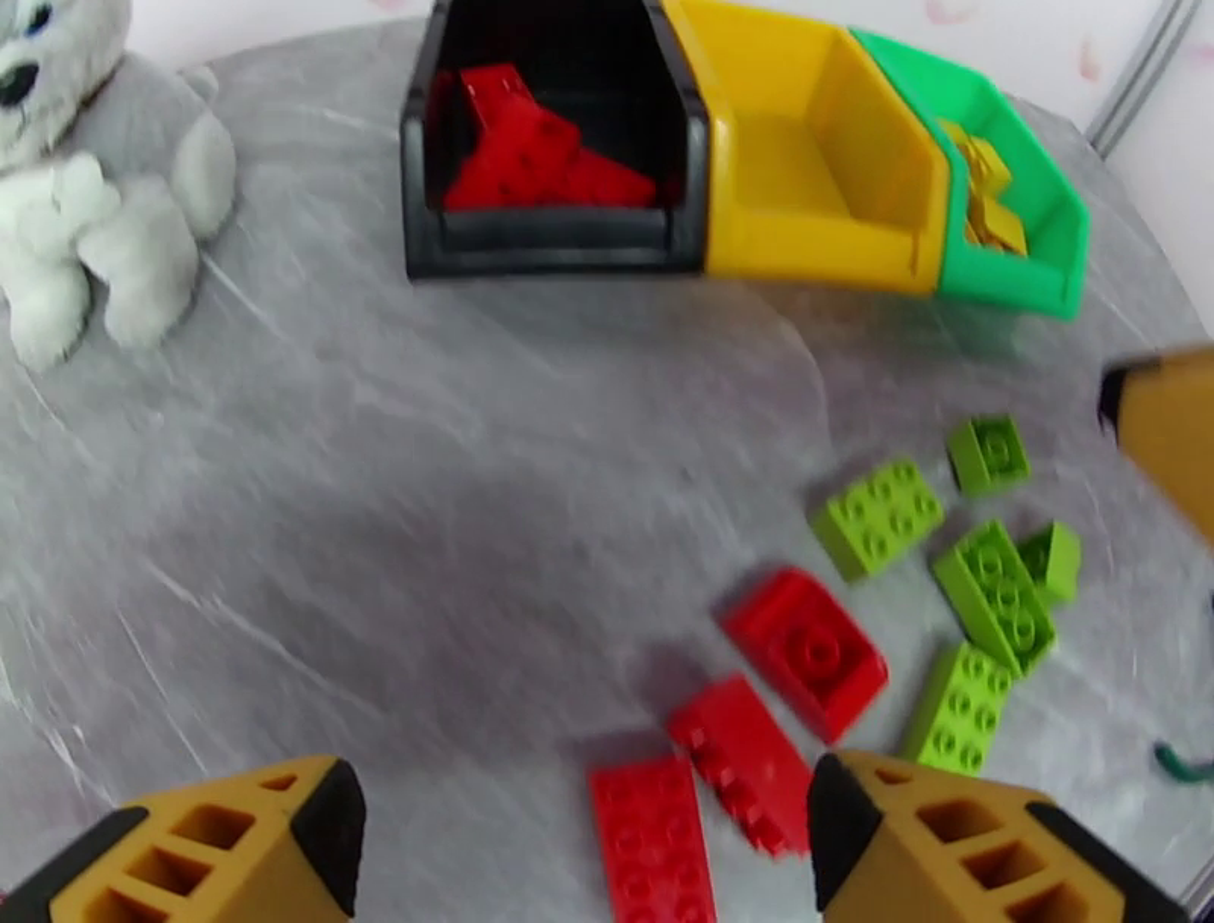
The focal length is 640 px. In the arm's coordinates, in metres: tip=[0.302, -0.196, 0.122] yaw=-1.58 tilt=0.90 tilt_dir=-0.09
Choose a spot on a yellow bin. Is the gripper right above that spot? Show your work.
Yellow bin: pixel (827, 187)
Where the gripper would land: (557, 765)
Error right in the image: about 0.147 m
Error up in the image: about 0.289 m
Image right, in the arm's axes = (cos(yaw), sin(yaw)) = (cos(-1.58), sin(-1.58)) = (-0.009, -1.000)
Image up, in the arm's axes = (-sin(yaw), cos(yaw)) = (1.000, -0.009)
Move = error right * image right + error up * image up = 0.147 * (-0.009, -1.000) + 0.289 * (1.000, -0.009) = (0.288, -0.150) m
Target = tip + move = (0.302, -0.196) + (0.288, -0.150) = (0.590, -0.346) m
Length of the move = sqrt(0.288^2 + (-0.150)^2) = 0.325 m
Lined up (within 0.02 m)? 0.325 >= 0.02, so no
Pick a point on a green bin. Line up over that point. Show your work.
Green bin: pixel (1043, 283)
Where the gripper would land: (557, 765)
Error right in the image: about 0.256 m
Error up in the image: about 0.212 m
Image right, in the arm's axes = (cos(yaw), sin(yaw)) = (cos(-1.58), sin(-1.58)) = (-0.009, -1.000)
Image up, in the arm's axes = (-sin(yaw), cos(yaw)) = (1.000, -0.009)
Move = error right * image right + error up * image up = 0.256 * (-0.009, -1.000) + 0.212 * (1.000, -0.009) = (0.210, -0.258) m
Target = tip + move = (0.302, -0.196) + (0.210, -0.258) = (0.512, -0.454) m
Length of the move = sqrt(0.210^2 + (-0.258)^2) = 0.333 m
Already lined up (within 0.02 m)? 0.333 >= 0.02, so no
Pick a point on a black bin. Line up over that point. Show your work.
Black bin: pixel (600, 63)
Where the gripper would land: (557, 765)
Error right in the image: about 0.013 m
Error up in the image: about 0.350 m
Image right, in the arm's axes = (cos(yaw), sin(yaw)) = (cos(-1.58), sin(-1.58)) = (-0.009, -1.000)
Image up, in the arm's axes = (-sin(yaw), cos(yaw)) = (1.000, -0.009)
Move = error right * image right + error up * image up = 0.013 * (-0.009, -1.000) + 0.350 * (1.000, -0.009) = (0.350, -0.016) m
Target = tip + move = (0.302, -0.196) + (0.350, -0.016) = (0.652, -0.212) m
Length of the move = sqrt(0.350^2 + (-0.016)^2) = 0.350 m
Already lined up (within 0.02 m)? 0.350 >= 0.02, so no
